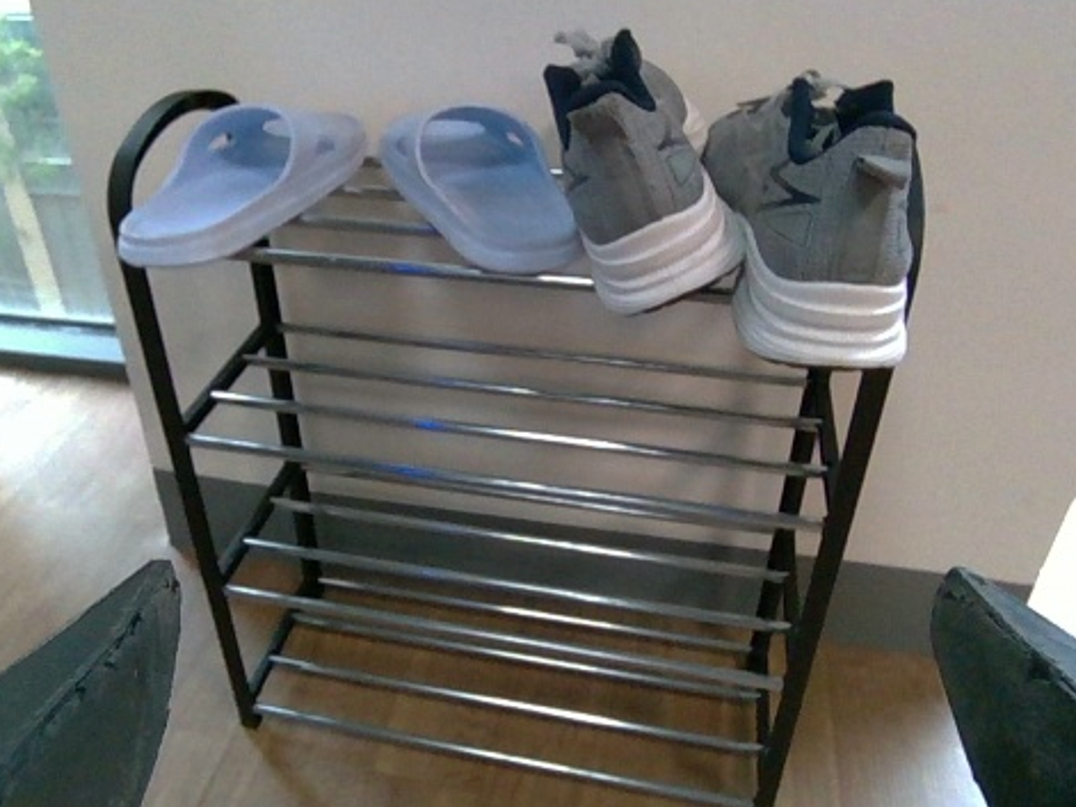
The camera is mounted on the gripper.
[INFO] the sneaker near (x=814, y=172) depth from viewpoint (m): 0.408
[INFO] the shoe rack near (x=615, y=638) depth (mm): 935
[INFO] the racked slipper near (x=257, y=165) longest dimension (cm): 16.3
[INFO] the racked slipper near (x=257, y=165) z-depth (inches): 23.3
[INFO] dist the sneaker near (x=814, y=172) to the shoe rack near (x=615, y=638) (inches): 25.0
